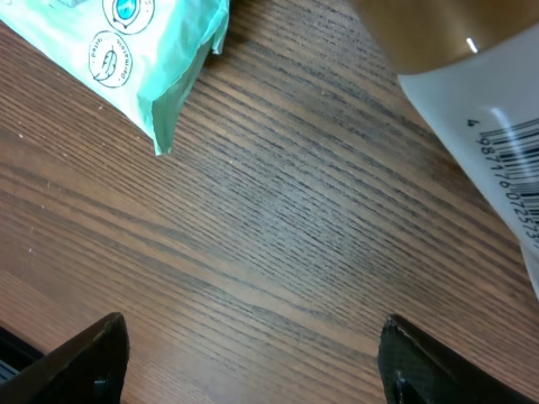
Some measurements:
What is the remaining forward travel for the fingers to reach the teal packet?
~3.0 centimeters.
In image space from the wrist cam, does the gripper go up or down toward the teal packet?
Up.
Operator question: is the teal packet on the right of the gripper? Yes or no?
No.
